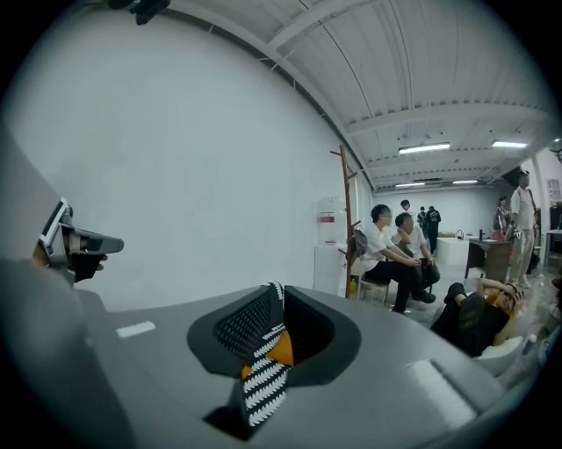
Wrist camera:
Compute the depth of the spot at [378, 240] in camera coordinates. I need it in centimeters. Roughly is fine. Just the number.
123

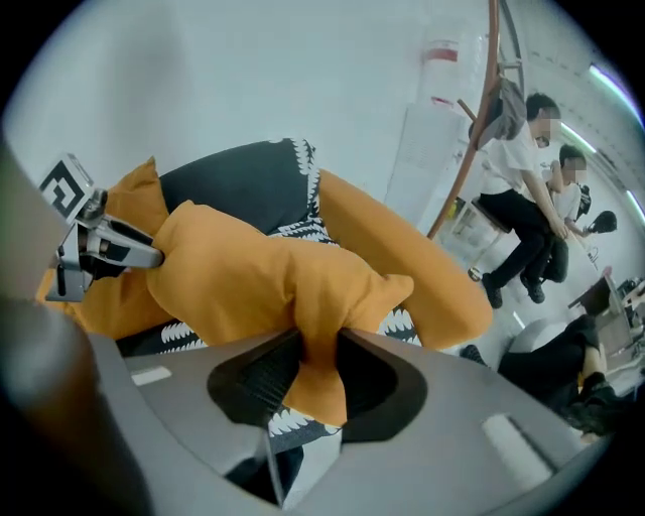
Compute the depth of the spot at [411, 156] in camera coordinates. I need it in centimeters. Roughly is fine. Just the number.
62

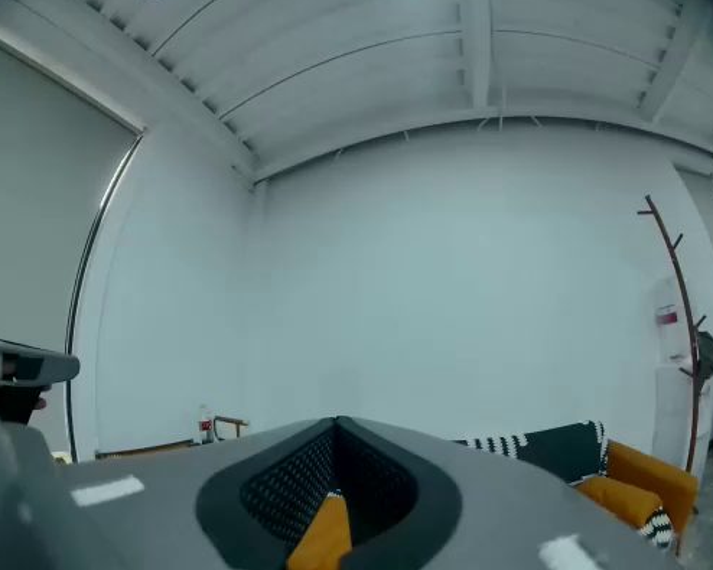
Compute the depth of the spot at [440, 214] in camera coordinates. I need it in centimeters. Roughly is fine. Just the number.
131

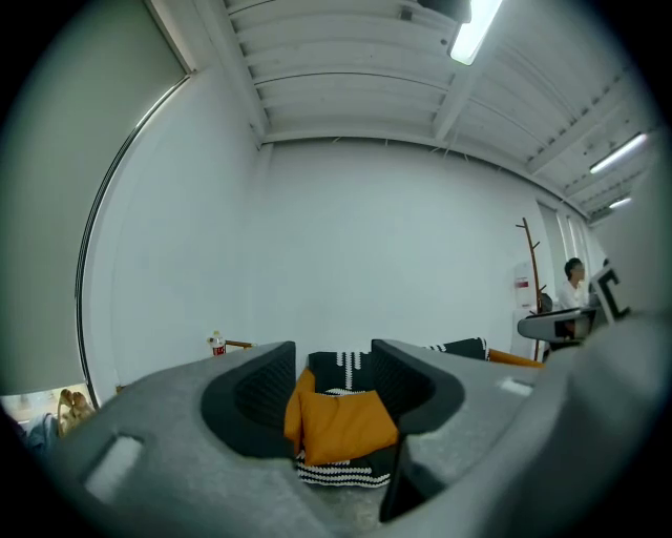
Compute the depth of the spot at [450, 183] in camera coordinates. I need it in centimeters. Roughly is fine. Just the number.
138

